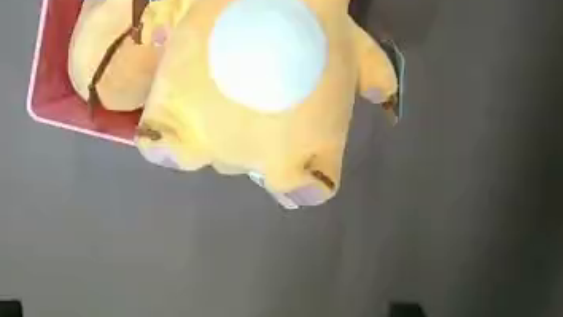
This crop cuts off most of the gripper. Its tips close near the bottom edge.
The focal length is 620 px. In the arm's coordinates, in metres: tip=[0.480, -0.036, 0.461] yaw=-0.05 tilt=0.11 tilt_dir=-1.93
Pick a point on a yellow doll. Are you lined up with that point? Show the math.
Yellow doll: at (266, 64)
Where the gripper would land: (249, 103)
Offset right in the image ≈ 0.010 m
Offset up in the image ≈ 0.025 m
Image right, in the arm's axes = (cos(yaw), sin(yaw)) = (cos(-0.05), sin(-0.05)) = (0.999, -0.050)
Image up, in the arm's axes = (-sin(yaw), cos(yaw)) = (0.050, 0.999)
Move = offset right * image right + offset up * image up = 0.010 * (0.999, -0.050) + 0.025 * (0.050, 0.999) = (0.011, 0.024) m
Target = tip + move = (0.480, -0.036) + (0.011, 0.024) = (0.491, -0.012) m
Distance to move = sqrt(0.011^2 + 0.024^2) = 0.026 m
Lined up (within 0.02 m)? 0.026 >= 0.02, so no
